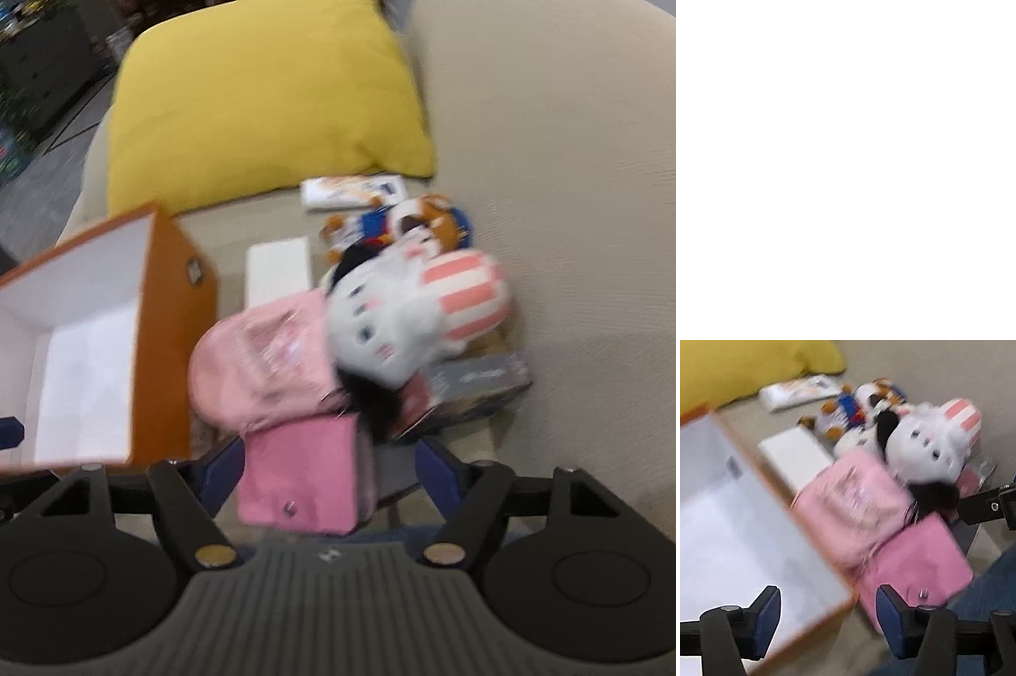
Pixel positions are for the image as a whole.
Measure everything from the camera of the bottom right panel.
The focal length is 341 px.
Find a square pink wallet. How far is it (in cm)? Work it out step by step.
Pixel: (915, 568)
Edges: (860, 602), (958, 547)
Size in pixels = √((958 - 860)² + (602 - 547)²) = 112 px
True size ≈ 10.5 cm
Depth = focal length × true size / size in pixels = 341 × 10.5 / 112 = 32.0 cm
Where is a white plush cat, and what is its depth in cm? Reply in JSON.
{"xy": [929, 444], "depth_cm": 28.0}
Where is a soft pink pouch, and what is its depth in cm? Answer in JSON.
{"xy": [851, 504], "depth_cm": 29.0}
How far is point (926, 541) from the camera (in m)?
0.302
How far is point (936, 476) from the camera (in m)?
0.292
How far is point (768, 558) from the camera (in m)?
0.310
